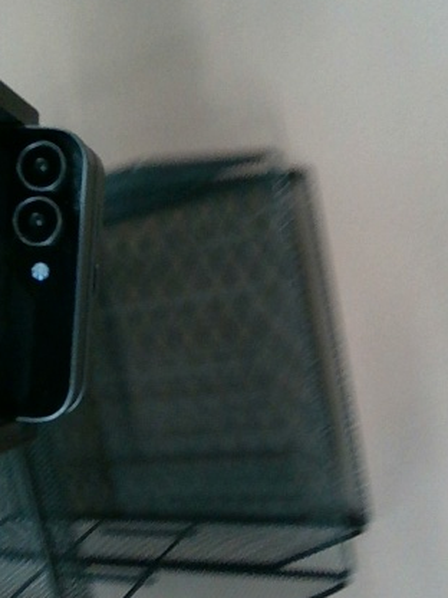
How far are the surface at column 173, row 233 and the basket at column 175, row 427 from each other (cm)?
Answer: distance from the surface at column 173, row 233 to the basket at column 175, row 427 is roughly 14.5 centimetres
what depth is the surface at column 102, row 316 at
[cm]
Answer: The surface at column 102, row 316 is at a depth of 42.9 centimetres.
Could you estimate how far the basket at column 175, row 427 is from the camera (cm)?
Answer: The basket at column 175, row 427 has a depth from the camera of 41.8 centimetres.
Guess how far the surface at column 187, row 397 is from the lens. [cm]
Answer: Judging by eye, the surface at column 187, row 397 is 41.1 centimetres from the camera.
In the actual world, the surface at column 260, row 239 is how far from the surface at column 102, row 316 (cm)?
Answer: Taking depth into account, the surface at column 260, row 239 and the surface at column 102, row 316 are 14.1 centimetres apart.
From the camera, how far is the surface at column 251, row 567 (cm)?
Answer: The surface at column 251, row 567 sits 34.1 centimetres from the camera.
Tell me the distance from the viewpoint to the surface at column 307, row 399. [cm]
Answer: The image puts the surface at column 307, row 399 at a depth of 37.6 centimetres.
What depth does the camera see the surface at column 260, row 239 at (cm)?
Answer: The surface at column 260, row 239 lies at roughly 37.3 centimetres from the camera.
